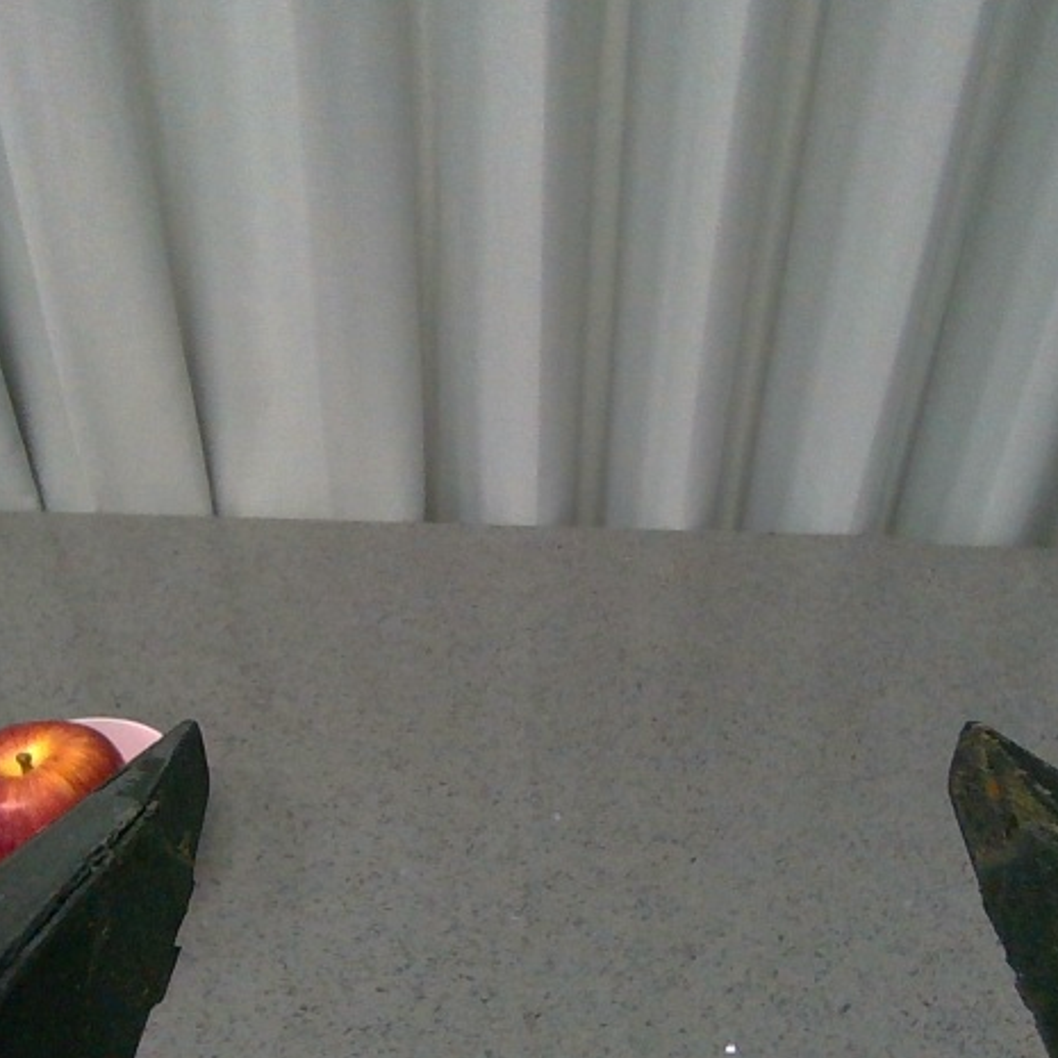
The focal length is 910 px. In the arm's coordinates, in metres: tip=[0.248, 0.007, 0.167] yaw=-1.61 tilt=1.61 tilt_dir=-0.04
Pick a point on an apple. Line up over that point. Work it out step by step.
Apple: at (28, 770)
Spot straight below the gripper: below the image
Offset right in the image ≈ -0.208 m
Offset up in the image ≈ 0.214 m
Image right, in the arm's axes = (cos(yaw), sin(yaw)) = (cos(-1.61), sin(-1.61)) = (-0.039, -0.999)
Image up, in the arm's axes = (-sin(yaw), cos(yaw)) = (0.999, -0.039)
Move = offset right × image right + offset up × image up = -0.208 × (-0.039, -0.999) + 0.214 × (0.999, -0.039) = (0.222, 0.199) m
Target = tip + move = (0.248, 0.007) + (0.222, 0.199) = (0.470, 0.206) m
Distance to move = √(0.222² + 0.199²) = 0.298 m
Lined up before moving (within 0.02 m)? 0.298 ≥ 0.02, so no
